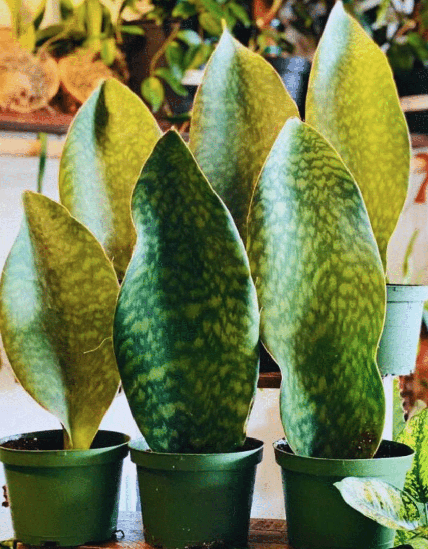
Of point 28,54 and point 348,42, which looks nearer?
point 348,42

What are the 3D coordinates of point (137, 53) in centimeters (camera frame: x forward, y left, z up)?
(167, 17, 48)

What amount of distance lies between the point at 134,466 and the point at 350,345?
1.08m

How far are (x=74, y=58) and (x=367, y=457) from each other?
132 centimetres

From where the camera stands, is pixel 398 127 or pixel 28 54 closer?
pixel 398 127

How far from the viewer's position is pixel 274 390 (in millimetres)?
1821

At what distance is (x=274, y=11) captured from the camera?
5.80 feet

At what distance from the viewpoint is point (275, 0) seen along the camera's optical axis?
1761 millimetres

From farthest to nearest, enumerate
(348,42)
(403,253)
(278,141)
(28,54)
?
(403,253) > (28,54) > (348,42) > (278,141)

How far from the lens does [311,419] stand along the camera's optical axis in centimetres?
47

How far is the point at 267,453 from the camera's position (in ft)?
5.64

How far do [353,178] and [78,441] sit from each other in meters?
0.26

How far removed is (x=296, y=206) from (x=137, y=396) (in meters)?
0.15

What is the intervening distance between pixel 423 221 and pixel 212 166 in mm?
1471

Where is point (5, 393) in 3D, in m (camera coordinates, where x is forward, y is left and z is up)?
(1.66, 0.45, -0.26)

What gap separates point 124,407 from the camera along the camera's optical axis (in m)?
1.65

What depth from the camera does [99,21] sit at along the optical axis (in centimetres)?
162

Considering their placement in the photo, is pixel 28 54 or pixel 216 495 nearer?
pixel 216 495

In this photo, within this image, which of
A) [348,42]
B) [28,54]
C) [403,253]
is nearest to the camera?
[348,42]

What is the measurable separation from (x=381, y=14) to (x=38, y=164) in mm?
887

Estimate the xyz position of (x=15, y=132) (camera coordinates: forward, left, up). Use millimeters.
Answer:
(1663, 429, 306)

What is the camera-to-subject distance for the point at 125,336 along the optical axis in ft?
1.49

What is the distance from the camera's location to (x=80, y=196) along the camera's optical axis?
0.58 metres
